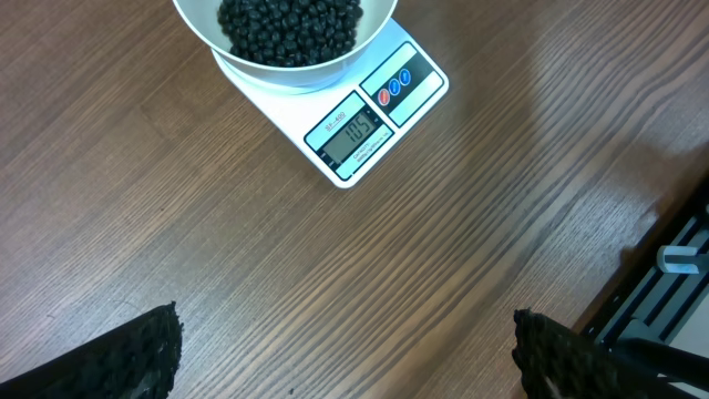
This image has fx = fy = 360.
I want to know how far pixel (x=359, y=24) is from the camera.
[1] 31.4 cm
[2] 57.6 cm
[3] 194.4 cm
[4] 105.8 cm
1
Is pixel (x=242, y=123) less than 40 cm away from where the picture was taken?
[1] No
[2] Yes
2
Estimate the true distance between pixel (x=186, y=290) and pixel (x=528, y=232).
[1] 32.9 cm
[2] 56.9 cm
1
